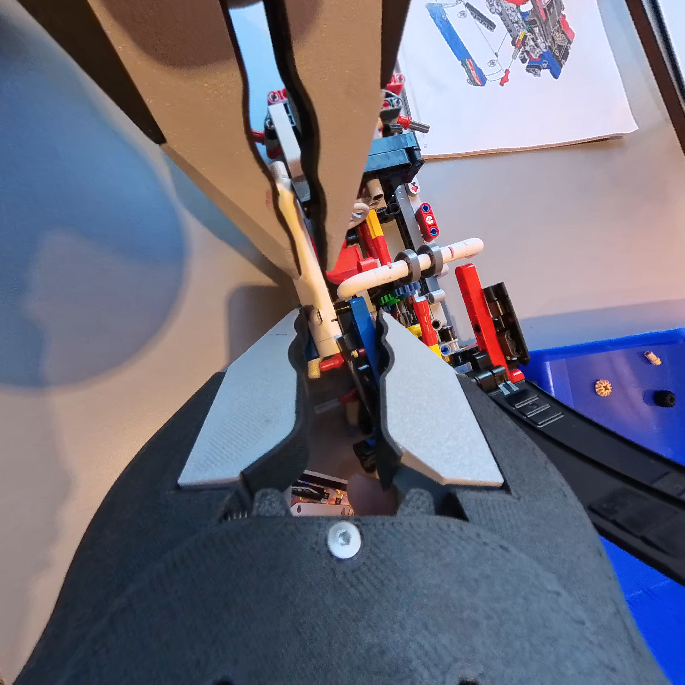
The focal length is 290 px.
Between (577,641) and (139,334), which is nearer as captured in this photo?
(577,641)

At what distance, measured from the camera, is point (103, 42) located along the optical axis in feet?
0.20

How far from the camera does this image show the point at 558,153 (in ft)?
0.76

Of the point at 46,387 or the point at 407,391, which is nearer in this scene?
the point at 407,391

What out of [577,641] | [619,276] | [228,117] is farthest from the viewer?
[619,276]

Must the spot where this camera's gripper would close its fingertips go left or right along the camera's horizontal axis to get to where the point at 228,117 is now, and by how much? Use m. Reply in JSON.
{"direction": "left", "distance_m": 0.029}

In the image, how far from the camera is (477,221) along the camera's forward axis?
21.4 cm

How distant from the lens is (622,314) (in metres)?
0.23

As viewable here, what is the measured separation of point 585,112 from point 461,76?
110 mm

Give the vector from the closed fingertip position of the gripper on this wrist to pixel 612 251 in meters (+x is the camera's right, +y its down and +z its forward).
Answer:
(0.222, -0.060, 0.083)

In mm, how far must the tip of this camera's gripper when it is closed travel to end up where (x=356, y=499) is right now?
86

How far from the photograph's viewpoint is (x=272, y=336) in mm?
112

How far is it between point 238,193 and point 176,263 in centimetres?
11.0

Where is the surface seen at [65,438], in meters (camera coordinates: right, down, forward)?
(-0.152, 0.053, 0.158)

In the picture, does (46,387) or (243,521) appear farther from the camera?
(46,387)

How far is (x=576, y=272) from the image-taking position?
228mm

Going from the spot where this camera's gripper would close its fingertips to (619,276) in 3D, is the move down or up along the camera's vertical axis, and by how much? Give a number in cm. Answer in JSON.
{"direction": "up", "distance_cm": 4.0}

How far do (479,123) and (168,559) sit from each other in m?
0.29

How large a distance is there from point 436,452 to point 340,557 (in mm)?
32

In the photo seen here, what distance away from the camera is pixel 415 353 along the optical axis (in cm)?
10.4

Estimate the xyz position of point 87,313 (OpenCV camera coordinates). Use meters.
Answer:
(-0.145, -0.017, 0.163)

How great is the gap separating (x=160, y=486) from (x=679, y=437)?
1.175 ft

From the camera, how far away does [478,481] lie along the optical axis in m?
0.06

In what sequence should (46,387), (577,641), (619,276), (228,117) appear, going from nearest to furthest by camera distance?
(577,641), (228,117), (46,387), (619,276)

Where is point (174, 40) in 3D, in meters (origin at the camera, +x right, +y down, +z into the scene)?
(-0.037, -0.066, 0.063)

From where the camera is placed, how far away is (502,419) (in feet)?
0.26
